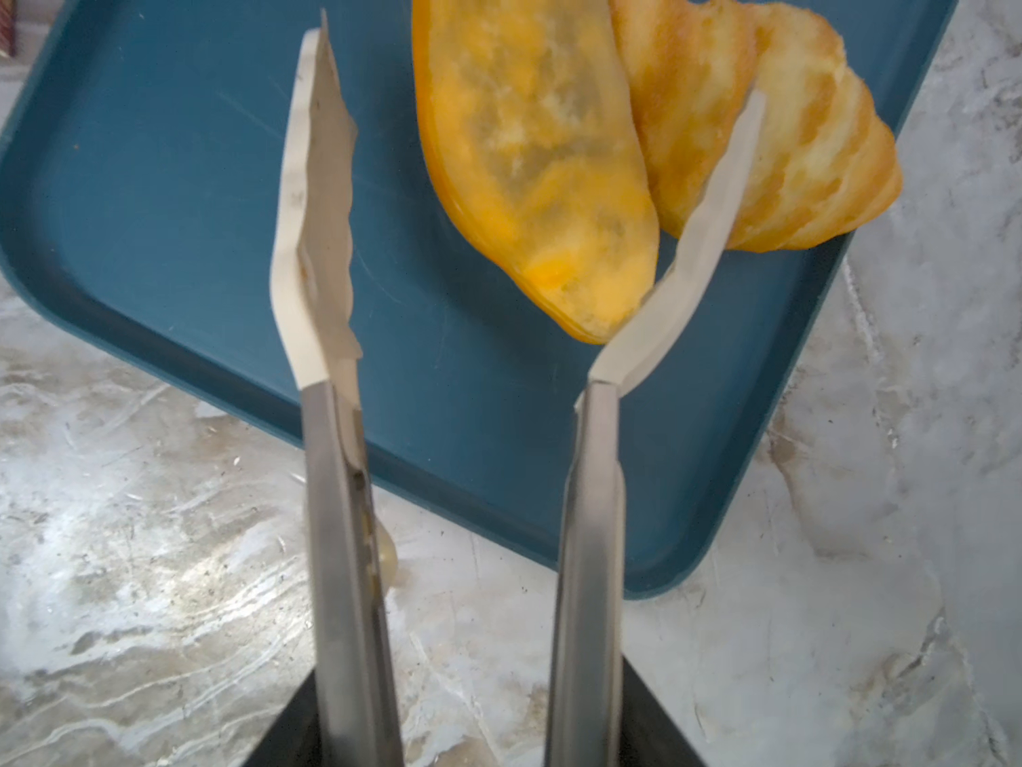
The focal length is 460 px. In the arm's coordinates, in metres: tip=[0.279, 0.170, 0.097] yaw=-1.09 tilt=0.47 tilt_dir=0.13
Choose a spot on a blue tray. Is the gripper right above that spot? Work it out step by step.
Blue tray: at (169, 211)
Spot straight below the gripper: (430, 537)
Error right in the picture ≈ -0.085 m
Error up in the picture ≈ 0.107 m
Picture right, in the arm's axes = (cos(yaw), sin(yaw)) = (cos(-1.09), sin(-1.09)) = (0.462, -0.887)
Picture up, in the arm's axes = (-sin(yaw), cos(yaw)) = (0.887, 0.462)
Move = error right × picture right + error up × picture up = -0.085 × (0.462, -0.887) + 0.107 × (0.887, 0.462) = (0.056, 0.125) m
Goal = tip + move = (0.279, 0.170) + (0.056, 0.125) = (0.335, 0.295) m
Distance to move = √(0.056² + 0.125²) = 0.137 m
Lined up (within 0.02 m)? 0.137 ≥ 0.02, so no
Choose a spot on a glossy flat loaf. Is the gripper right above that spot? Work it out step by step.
Glossy flat loaf: at (535, 161)
Spot straight below the gripper: (430, 537)
Error right in the picture ≈ 0.024 m
Error up in the picture ≈ 0.111 m
Picture right, in the arm's axes = (cos(yaw), sin(yaw)) = (cos(-1.09), sin(-1.09)) = (0.462, -0.887)
Picture up, in the arm's axes = (-sin(yaw), cos(yaw)) = (0.887, 0.462)
Move = error right × picture right + error up × picture up = 0.024 × (0.462, -0.887) + 0.111 × (0.887, 0.462) = (0.110, 0.030) m
Goal = tip + move = (0.279, 0.170) + (0.110, 0.030) = (0.389, 0.200) m
Distance to move = √(0.110² + 0.030²) = 0.114 m
Lined up (within 0.02 m)? 0.114 ≥ 0.02, so no
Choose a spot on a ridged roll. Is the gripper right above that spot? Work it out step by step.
Ridged roll: at (818, 141)
Spot straight below the gripper: (430, 537)
Error right in the picture ≈ 0.118 m
Error up in the picture ≈ 0.126 m
Picture right, in the arm's axes = (cos(yaw), sin(yaw)) = (cos(-1.09), sin(-1.09)) = (0.462, -0.887)
Picture up, in the arm's axes = (-sin(yaw), cos(yaw)) = (0.887, 0.462)
Move = error right × picture right + error up × picture up = 0.118 × (0.462, -0.887) + 0.126 × (0.887, 0.462) = (0.166, -0.046) m
Goal = tip + move = (0.279, 0.170) + (0.166, -0.046) = (0.445, 0.124) m
Distance to move = √(0.166² + (-0.046)²) = 0.172 m
Lined up (within 0.02 m)? 0.172 ≥ 0.02, so no
